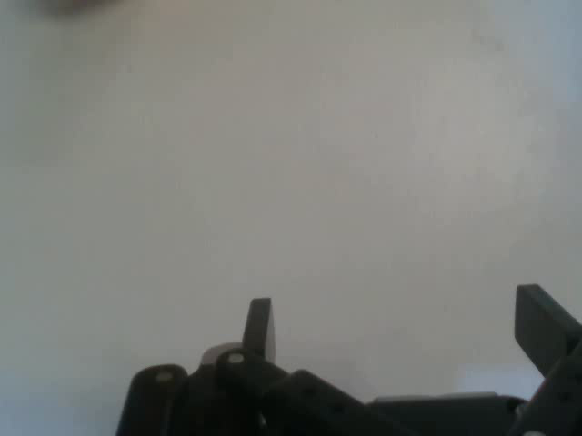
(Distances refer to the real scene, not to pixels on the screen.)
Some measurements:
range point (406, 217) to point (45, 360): 0.253m
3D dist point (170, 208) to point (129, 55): 0.109m
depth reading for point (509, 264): 0.357m
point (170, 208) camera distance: 0.368m
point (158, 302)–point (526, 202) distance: 0.248m
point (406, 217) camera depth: 0.362m
